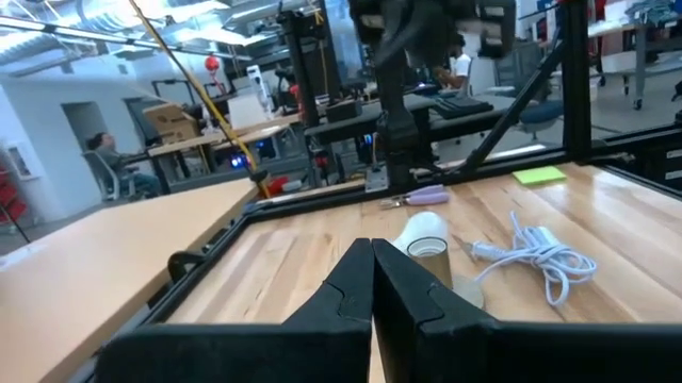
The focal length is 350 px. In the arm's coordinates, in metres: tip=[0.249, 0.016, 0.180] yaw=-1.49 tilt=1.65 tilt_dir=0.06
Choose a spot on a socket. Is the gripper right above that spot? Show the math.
Socket: pixel (434, 262)
Where the gripper would land: below the image
Gap right in the image ~ 0.048 m
Gap up in the image ~ 0.202 m
Image right, in the arm's axes = (cos(yaw), sin(yaw)) = (cos(-1.49), sin(-1.49)) = (0.081, -0.997)
Image up, in the arm's axes = (-sin(yaw), cos(yaw)) = (0.997, 0.081)
Move = gap right * image right + gap up * image up = 0.048 * (0.081, -0.997) + 0.202 * (0.997, 0.081) = (0.205, -0.031) m
New position = tip + move = (0.249, 0.016) + (0.205, -0.031) = (0.454, -0.015) m
Distance to move = sqrt(0.205**2 + (-0.031)**2) = 0.207 m
Lined up (within 0.02 m)? 0.207 >= 0.02, so no
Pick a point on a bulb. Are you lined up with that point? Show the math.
Bulb: pixel (425, 228)
Where the gripper would land: below the image
Gap right in the image ~ 0.063 m
Gap up in the image ~ 0.305 m
Image right, in the arm's axes = (cos(yaw), sin(yaw)) = (cos(-1.49), sin(-1.49)) = (0.081, -0.997)
Image up, in the arm's axes = (-sin(yaw), cos(yaw)) = (0.997, 0.081)
Move = gap right * image right + gap up * image up = 0.063 * (0.081, -0.997) + 0.305 * (0.997, 0.081) = (0.309, -0.038) m
New position = tip + move = (0.249, 0.016) + (0.309, -0.038) = (0.558, -0.022) m
Distance to move = sqrt(0.309**2 + (-0.038)**2) = 0.311 m
Lined up (within 0.02 m)? 0.311 >= 0.02, so no
